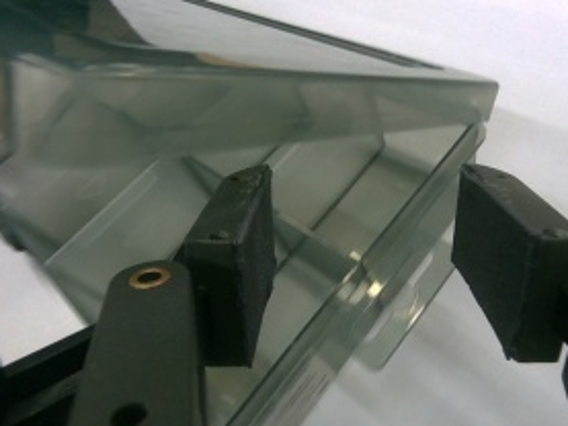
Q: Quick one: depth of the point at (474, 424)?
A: 0.127 meters.
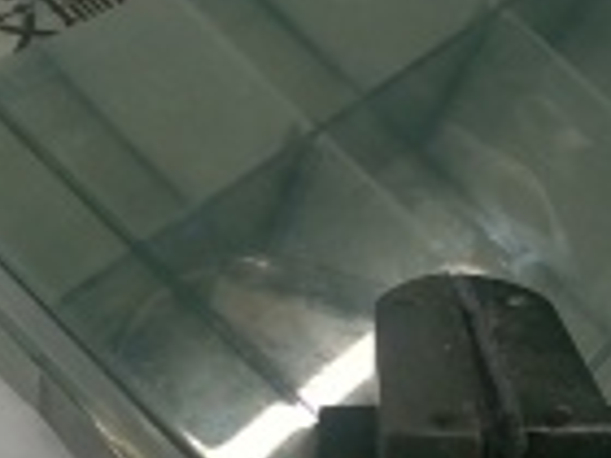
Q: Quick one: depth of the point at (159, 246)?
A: 0.130 meters.
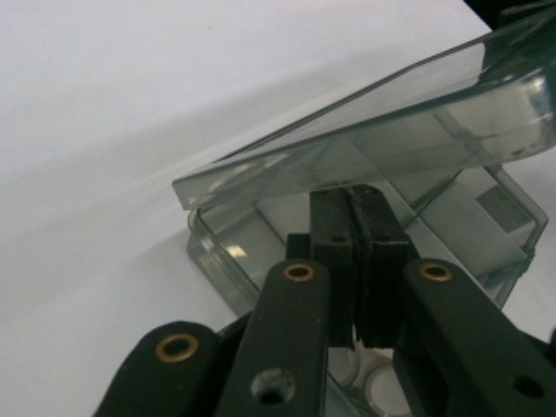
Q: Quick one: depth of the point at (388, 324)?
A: 0.082 meters.
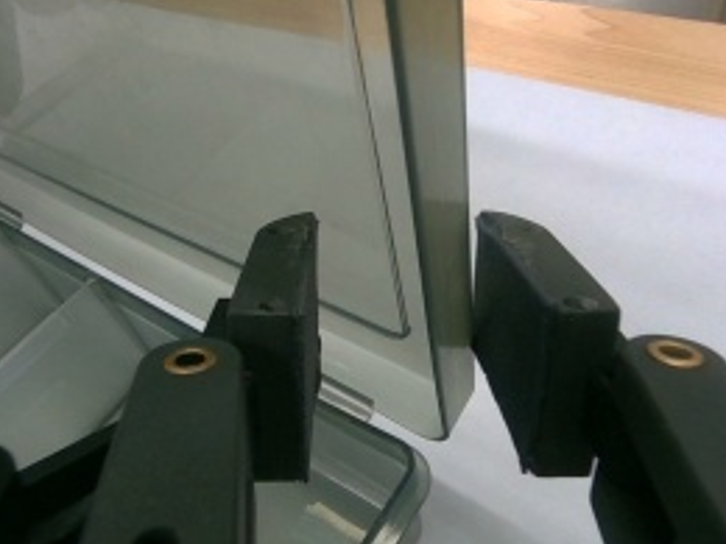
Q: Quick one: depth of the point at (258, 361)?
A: 0.075 meters.
